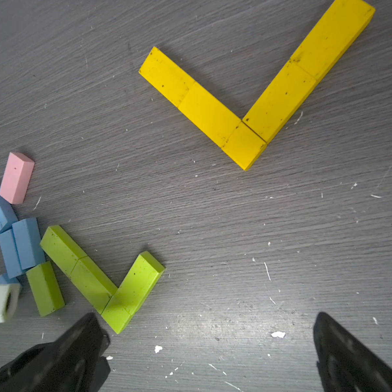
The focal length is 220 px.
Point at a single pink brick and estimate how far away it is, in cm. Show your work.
Position in the image: (17, 178)
Edges: (10, 202), (23, 154)
Span in pixels = √((23 − 10)² + (202 − 154)²) = 50 px
Real span ≈ 6.6 cm
Distance from the camera = focal length × real span / span in pixels = 220 × 6.6 / 50 = 29.0 cm
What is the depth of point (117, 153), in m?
0.26
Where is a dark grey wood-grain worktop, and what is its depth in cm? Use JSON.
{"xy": [383, 238], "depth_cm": 18.0}
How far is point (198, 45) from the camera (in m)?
0.23
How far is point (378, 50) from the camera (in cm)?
17.8
